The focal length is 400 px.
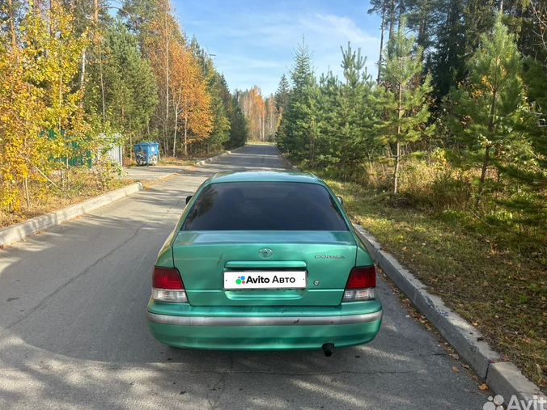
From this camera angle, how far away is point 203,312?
2853 millimetres

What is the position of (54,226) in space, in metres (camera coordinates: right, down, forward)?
(-4.70, 0.47, 8.69)

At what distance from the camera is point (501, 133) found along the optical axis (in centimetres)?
812

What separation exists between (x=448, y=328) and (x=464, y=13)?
31172 millimetres

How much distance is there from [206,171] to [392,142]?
1465cm

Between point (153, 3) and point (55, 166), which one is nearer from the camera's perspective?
point (55, 166)

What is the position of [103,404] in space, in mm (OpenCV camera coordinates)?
(-1161, 1363, 2747)

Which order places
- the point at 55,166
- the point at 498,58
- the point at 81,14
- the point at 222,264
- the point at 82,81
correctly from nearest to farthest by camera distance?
the point at 222,264 → the point at 498,58 → the point at 55,166 → the point at 82,81 → the point at 81,14

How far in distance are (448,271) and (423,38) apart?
35.7 m

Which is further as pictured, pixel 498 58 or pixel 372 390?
pixel 498 58

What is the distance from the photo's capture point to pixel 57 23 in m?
10.7

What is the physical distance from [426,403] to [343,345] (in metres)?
0.69

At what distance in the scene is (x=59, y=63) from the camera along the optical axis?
10.3 meters

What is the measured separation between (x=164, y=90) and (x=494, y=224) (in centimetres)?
3064

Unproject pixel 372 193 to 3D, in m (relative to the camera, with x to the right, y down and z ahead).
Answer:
(3.29, -0.38, 13.32)

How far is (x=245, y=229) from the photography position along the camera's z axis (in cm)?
324

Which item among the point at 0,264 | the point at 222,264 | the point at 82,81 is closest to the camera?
the point at 222,264

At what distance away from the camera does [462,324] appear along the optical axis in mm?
3771

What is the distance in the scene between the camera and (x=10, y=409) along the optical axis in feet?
8.76

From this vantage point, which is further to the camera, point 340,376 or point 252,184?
point 252,184

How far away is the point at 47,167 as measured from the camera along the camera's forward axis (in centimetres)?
995

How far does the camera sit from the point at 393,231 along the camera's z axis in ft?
25.5

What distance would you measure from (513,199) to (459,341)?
2266mm
